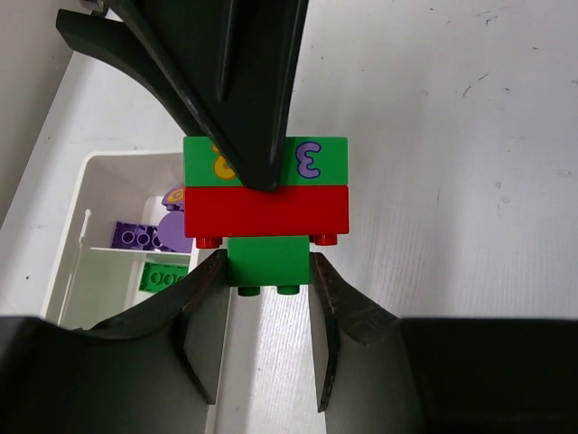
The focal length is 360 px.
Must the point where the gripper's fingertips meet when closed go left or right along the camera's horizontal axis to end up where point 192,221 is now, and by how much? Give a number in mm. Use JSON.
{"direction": "left", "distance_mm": 28}

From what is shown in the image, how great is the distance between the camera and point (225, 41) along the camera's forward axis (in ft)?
0.384

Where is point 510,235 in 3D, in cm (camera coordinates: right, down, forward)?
(20.0, 1.3, 30.7)

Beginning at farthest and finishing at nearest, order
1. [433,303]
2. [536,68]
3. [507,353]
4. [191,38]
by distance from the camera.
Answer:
[536,68] → [433,303] → [191,38] → [507,353]

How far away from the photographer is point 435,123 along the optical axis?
1.161ft

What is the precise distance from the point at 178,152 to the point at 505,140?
30.3cm

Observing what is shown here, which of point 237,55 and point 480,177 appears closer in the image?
point 237,55

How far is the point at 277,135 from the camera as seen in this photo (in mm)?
124

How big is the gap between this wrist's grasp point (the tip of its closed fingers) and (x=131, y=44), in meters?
0.116

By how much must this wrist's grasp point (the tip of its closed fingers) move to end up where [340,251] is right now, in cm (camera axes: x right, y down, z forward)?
(6.2, 1.4, 19.5)

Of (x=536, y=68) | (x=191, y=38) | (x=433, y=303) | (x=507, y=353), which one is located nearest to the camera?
(x=507, y=353)

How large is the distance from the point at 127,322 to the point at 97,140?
1.544ft

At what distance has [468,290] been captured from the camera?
30.5cm

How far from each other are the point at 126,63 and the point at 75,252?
0.232 m

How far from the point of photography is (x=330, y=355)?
7.7cm

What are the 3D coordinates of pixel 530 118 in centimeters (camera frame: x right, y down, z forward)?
(23.4, -9.5, 33.0)

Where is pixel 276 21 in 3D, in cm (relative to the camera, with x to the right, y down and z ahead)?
(-0.2, -6.8, 12.0)

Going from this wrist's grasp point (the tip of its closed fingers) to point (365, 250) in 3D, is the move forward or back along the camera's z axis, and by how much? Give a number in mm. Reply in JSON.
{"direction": "forward", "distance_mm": 189}

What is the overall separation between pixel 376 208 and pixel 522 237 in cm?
12.7

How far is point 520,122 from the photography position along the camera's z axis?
0.331 m

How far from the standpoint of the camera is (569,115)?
321 mm

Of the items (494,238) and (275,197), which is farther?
(494,238)

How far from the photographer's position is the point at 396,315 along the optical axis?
0.315 meters

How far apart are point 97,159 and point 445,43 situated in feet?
1.241

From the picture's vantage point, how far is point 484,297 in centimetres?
30.0

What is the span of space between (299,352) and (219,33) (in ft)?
0.929

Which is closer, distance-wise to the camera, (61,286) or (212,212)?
(212,212)
